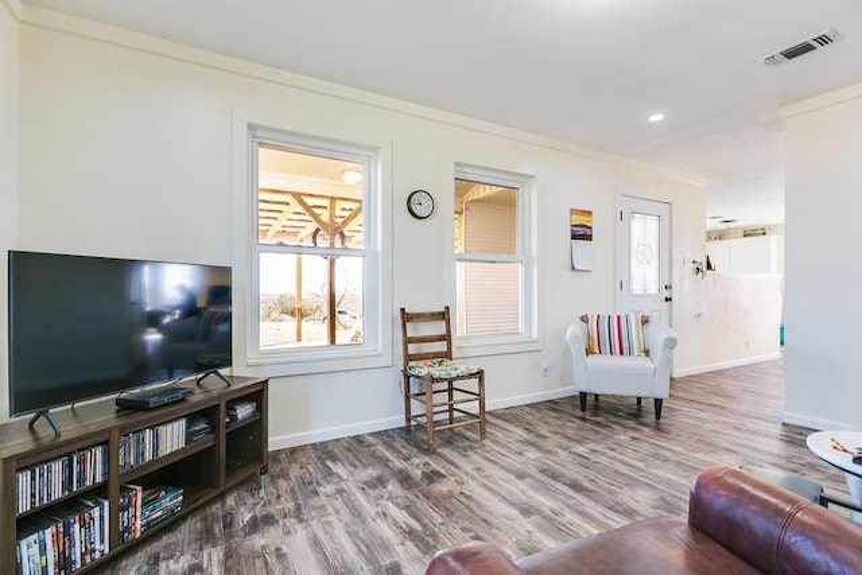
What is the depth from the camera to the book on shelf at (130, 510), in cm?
168.6
